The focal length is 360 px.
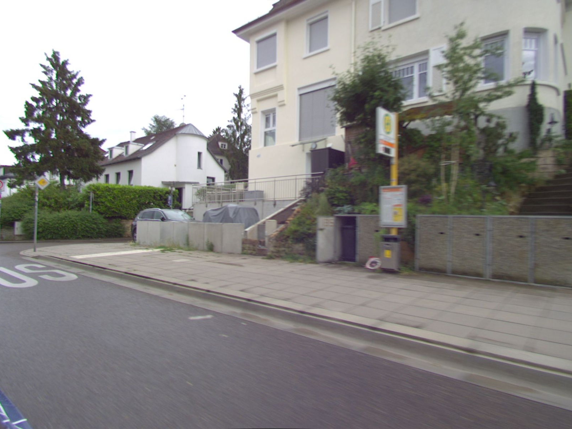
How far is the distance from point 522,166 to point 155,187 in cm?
2891

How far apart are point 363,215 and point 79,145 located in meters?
25.0

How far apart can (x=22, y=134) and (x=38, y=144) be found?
134 cm

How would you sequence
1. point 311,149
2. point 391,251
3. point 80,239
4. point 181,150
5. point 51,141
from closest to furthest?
1. point 391,251
2. point 311,149
3. point 80,239
4. point 51,141
5. point 181,150

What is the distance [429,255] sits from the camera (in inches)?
305

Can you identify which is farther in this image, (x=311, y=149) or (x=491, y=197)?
(x=311, y=149)

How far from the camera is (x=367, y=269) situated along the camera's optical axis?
27.7 ft

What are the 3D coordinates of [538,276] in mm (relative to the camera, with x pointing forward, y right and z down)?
(6527, 4503, 1081)

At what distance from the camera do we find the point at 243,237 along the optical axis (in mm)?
11557

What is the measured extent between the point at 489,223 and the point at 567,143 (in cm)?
635

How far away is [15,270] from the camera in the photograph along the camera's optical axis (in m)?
10.0

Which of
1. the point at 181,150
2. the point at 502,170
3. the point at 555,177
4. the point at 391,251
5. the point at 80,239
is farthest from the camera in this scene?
the point at 181,150

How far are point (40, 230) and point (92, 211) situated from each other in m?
3.23

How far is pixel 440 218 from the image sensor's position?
25.5ft

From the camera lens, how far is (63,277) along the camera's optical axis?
8693mm

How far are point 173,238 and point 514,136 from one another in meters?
11.8

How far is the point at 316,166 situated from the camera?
16.4 metres

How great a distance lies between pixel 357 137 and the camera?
11.4 m

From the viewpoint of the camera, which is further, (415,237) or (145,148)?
(145,148)

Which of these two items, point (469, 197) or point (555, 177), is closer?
point (469, 197)

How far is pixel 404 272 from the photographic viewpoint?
773 centimetres

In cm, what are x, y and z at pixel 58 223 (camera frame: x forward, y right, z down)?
(2175, -1421, 57)

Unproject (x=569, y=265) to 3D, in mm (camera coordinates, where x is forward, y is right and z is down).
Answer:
(6280, 4846, 842)
